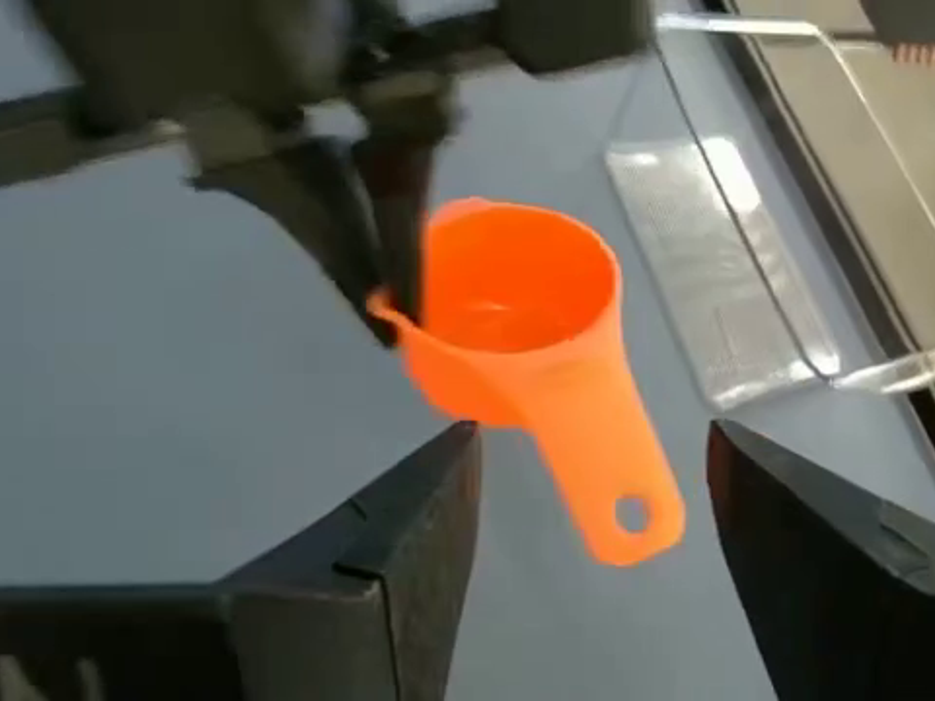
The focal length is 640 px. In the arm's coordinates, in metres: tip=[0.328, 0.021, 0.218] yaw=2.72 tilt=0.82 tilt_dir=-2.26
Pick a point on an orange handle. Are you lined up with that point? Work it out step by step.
Orange handle: pixel (598, 444)
Going straight down, the gripper lands at: (446, 578)
Gap right in the picture: about 0.023 m
Gap up in the picture: about 0.025 m
Picture right, in the arm's axes = (cos(yaw), sin(yaw)) = (cos(2.72), sin(2.72)) = (-0.912, 0.409)
Picture up, in the arm's axes = (-sin(yaw), cos(yaw)) = (-0.409, -0.912)
Move = gap right * picture right + gap up * picture up = 0.023 * (-0.912, 0.409) + 0.025 * (-0.409, -0.912) = (-0.031, -0.013) m
New position = tip + move = (0.328, 0.021) + (-0.031, -0.013) = (0.297, 0.008) m
Length of the move = sqrt((-0.031)^2 + (-0.013)^2) = 0.034 m
Lined up (within 0.02 m)? 0.034 >= 0.02, so no
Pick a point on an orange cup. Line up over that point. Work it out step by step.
Orange cup: pixel (517, 357)
Going straight down, the gripper lands at: (446, 578)
Gap right in the picture: about -0.005 m (as if seen from straight overhead; perspective puts the point's pixel right of the landing spot)
Gap up in the picture: about 0.043 m
Picture right, in the arm's axes = (cos(yaw), sin(yaw)) = (cos(2.72), sin(2.72)) = (-0.912, 0.409)
Picture up, in the arm's axes = (-sin(yaw), cos(yaw)) = (-0.409, -0.912)
Move = gap right * picture right + gap up * picture up = -0.005 * (-0.912, 0.409) + 0.043 * (-0.409, -0.912) = (-0.013, -0.041) m
New position = tip + move = (0.328, 0.021) + (-0.013, -0.041) = (0.315, -0.020) m
Length of the move = sqrt((-0.013)^2 + (-0.041)^2) = 0.043 m
Lined up before moving (within 0.02 m)? 0.043 >= 0.02, so no
